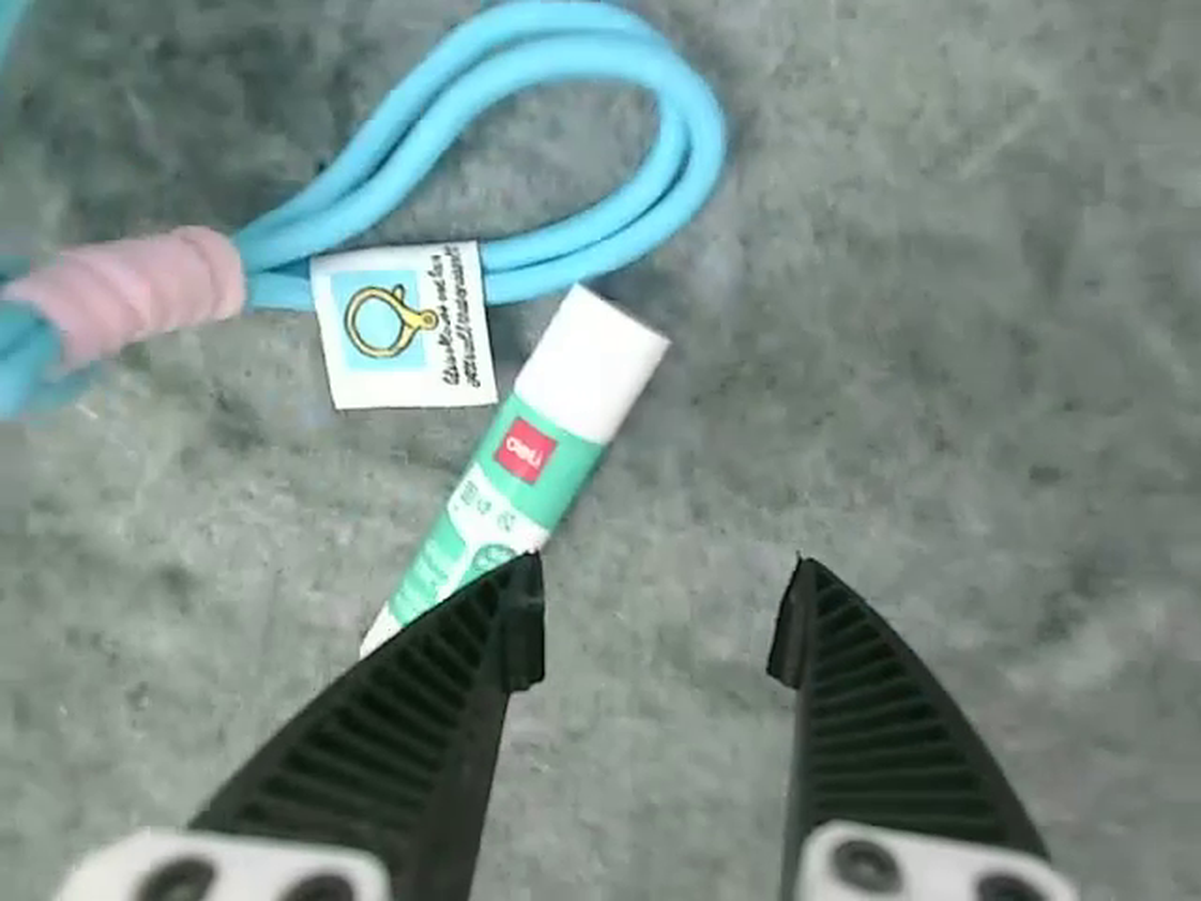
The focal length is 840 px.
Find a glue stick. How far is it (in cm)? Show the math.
Pixel: (511, 503)
Edges: (467, 467), (558, 523)
Apparent size = sqrt((558 - 467)**2 + (523 - 467)**2) = 107 px
Actual size ~ 2.1 cm
Depth = focal length * actual size / apparent size = 840 * 2.1 / 107 = 16.5 cm
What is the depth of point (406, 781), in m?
0.09
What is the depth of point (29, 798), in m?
0.19
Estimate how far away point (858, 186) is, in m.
0.16
